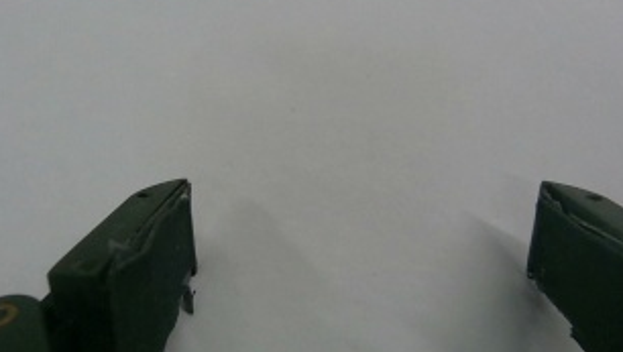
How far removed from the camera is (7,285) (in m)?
0.102

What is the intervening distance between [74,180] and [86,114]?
0.068 ft

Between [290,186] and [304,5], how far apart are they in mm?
70

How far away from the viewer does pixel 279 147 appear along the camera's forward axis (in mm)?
121

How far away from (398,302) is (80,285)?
0.223ft

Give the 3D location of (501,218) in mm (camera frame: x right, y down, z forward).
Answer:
(49, 11, 112)

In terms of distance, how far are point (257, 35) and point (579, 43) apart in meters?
0.106

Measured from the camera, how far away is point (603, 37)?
145 millimetres

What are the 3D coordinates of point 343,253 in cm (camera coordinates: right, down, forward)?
(0.8, 1.9, 10.7)

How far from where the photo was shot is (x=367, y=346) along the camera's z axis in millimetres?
96

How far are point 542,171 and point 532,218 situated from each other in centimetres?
1.5

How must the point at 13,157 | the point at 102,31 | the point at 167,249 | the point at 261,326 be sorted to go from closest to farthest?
1. the point at 167,249
2. the point at 261,326
3. the point at 13,157
4. the point at 102,31

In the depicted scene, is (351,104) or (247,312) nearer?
(247,312)

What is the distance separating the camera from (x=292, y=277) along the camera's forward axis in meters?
0.104

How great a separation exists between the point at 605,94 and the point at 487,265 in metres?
0.072

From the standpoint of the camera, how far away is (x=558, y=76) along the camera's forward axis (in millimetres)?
136

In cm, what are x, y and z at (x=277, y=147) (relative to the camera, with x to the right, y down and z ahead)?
(-0.9, -0.8, 12.1)

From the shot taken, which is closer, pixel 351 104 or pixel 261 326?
pixel 261 326

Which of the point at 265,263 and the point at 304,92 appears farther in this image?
the point at 304,92

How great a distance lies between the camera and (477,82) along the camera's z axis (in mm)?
134

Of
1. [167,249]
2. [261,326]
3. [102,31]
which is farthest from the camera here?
[102,31]

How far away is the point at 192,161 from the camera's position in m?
0.119

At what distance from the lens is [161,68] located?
134mm
